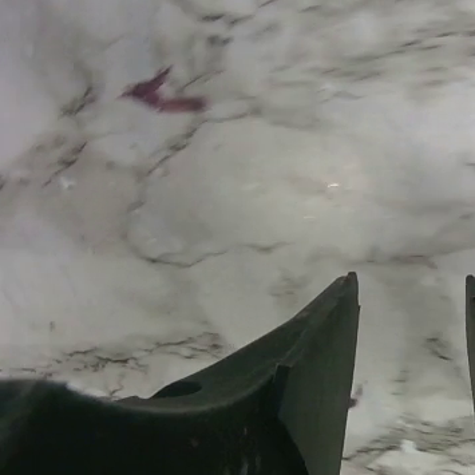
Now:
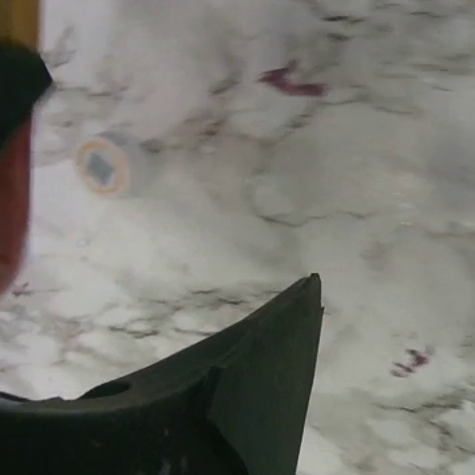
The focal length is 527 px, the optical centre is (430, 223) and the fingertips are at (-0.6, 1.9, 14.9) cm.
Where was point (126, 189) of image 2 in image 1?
out of view
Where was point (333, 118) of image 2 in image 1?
[221, 137]
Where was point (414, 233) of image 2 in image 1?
[330, 263]
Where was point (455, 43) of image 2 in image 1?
[358, 42]
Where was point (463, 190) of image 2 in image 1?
[382, 211]
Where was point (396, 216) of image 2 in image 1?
[308, 245]
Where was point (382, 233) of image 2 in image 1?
[292, 266]
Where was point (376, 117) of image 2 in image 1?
[273, 133]
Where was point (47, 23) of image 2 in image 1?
out of view
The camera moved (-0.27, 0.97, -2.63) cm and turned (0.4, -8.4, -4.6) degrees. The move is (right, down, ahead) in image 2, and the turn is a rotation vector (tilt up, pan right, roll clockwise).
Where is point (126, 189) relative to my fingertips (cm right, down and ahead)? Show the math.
Same point in image 1: out of view, so can't triangulate
Estimated depth ≈ 24.6 cm
Right of the camera ≈ -14.4 cm
Down from the camera ≈ -1.6 cm
Offset = (right, down, depth) - fingertips = (-14.4, -1.6, 24.6) - (-0.6, 1.9, 14.9) = (-13.8, -3.5, 9.7) cm
Between the fingers? no
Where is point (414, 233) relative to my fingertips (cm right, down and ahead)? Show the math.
Same point in image 1: (330, 263)
Lens distortion: small
Without the rotation = (330, 263) rotated by (-0.4, 8.4, 4.6) degrees = (405, 261)
Disparity in y = 261 - 233 = 28 px
Pixels from centre = 261 - 223 = 38 px
Depth = (focal length * move down - pixels from centre * move ahead) / disparity = (527 * 0.97 - 38 * (-2.63)) / 28 = (511.19 - (-99.94)) / 28 = 611.13 / 28 = 21.8 cm
Right of the camera = (x - centre x) * depth / focal length = (414 - 430) * 21.8 / 527 = -0.7 cm
Down from the camera = (y - centre y) * depth / focal length = (233 - 223) * 21.8 / 527 = 0.4 cm
Offset = (right, down, depth) - fingertips = (-0.7, 0.4, 21.8) - (-0.6, 1.9, 14.9) = (-0.1, -1.5, 6.9) cm
Between the fingers? no
